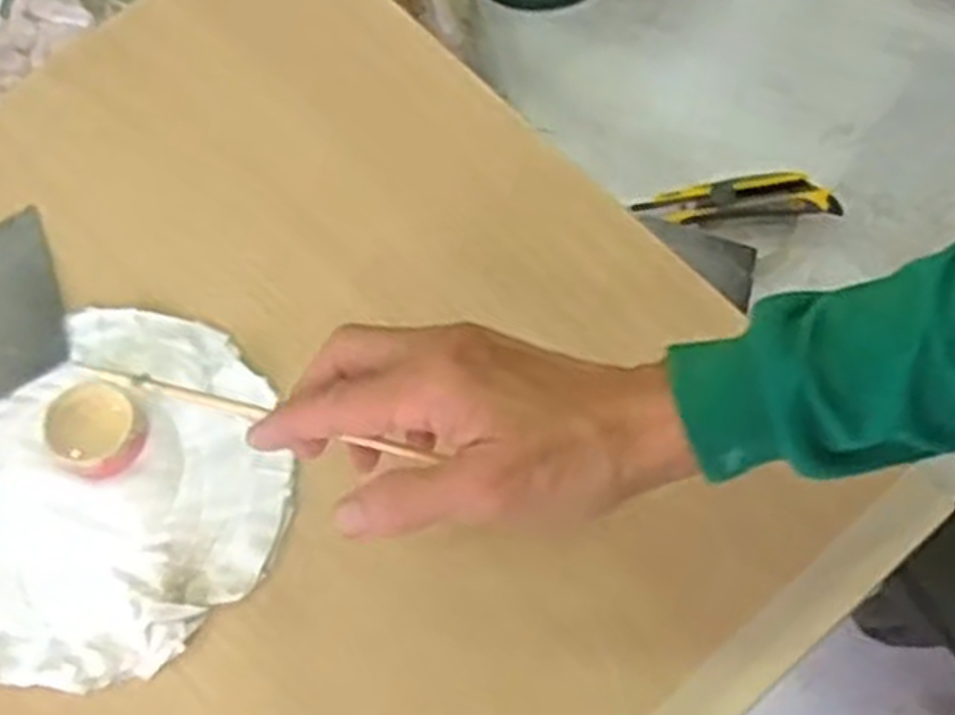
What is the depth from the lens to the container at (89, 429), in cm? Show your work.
Opposite edges: (42, 429), (149, 429)
Real span across the line of sight ≈ 4.8 cm
Apparent span = 149 − 42 = 107 px
Focal length ≈ 1120 px
Distance = focal length × real span ÷ apparent span = 1120 × 4.8 ÷ 107 = 50.2 cm
